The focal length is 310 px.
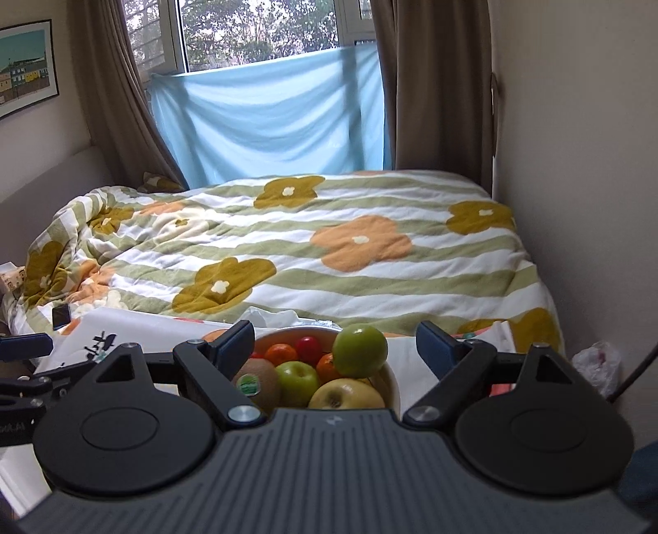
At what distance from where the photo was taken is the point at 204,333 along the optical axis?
0.399 meters

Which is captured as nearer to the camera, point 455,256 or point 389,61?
point 455,256

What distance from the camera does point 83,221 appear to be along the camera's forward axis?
0.956 metres

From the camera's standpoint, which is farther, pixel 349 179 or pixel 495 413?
pixel 349 179

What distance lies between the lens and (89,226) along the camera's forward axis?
3.353 ft

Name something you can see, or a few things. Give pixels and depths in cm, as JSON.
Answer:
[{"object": "bowl", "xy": [392, 384], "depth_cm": 27.4}, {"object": "green round fruit", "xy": [360, 345], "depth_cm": 27.6}, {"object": "kiwi", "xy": [257, 379], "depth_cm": 24.0}]

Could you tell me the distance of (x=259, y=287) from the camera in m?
0.733

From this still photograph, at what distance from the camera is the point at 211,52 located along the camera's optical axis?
1.275m

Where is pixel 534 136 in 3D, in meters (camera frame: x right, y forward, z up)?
(0.692, 0.825, 0.402)

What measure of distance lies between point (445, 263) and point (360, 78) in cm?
104.9

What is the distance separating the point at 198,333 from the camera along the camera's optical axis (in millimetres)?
400

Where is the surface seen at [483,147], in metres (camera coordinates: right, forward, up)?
(0.674, 1.194, 0.474)

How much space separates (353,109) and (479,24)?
2.486 ft

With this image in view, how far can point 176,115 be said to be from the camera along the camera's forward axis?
4.763 feet

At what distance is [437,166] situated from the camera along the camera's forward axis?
134.7 centimetres

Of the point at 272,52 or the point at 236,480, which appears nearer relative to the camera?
the point at 236,480

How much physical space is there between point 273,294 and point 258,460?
0.682 m

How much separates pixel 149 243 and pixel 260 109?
879 millimetres
